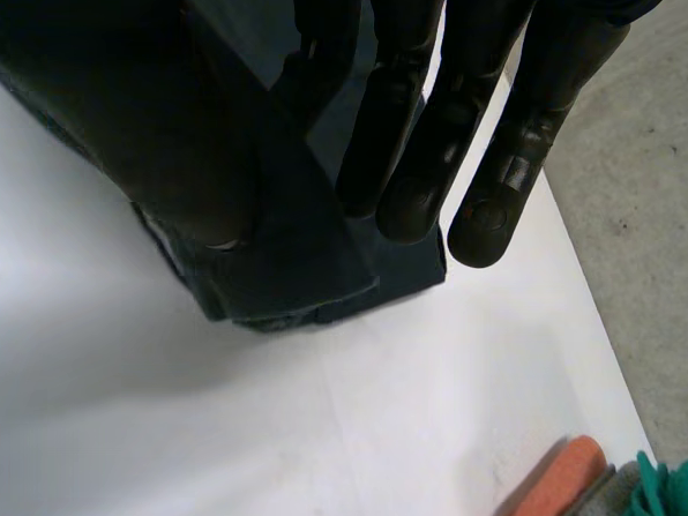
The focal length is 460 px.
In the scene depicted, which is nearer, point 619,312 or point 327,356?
point 327,356

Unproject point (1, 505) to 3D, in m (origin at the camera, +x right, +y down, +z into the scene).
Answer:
(-0.146, 0.105, 0.192)

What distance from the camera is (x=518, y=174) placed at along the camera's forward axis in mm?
112

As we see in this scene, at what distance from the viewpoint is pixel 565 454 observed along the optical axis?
443 mm

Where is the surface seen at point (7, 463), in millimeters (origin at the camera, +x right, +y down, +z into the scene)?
(-148, 90, 197)

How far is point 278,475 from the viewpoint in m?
0.28

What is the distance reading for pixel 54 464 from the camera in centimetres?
20.8

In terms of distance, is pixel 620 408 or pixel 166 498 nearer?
pixel 166 498

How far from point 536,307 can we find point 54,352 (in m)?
0.51

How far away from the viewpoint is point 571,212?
71.3 cm

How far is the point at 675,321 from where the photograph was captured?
0.63 m

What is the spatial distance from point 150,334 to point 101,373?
3.2cm

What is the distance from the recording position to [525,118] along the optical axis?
0.11m

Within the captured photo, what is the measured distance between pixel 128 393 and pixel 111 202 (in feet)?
0.36

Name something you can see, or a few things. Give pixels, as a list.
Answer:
- cloth (286, 270)

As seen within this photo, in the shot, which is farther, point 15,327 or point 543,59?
point 15,327

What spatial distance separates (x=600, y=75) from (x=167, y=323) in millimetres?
699

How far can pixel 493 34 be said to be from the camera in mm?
104
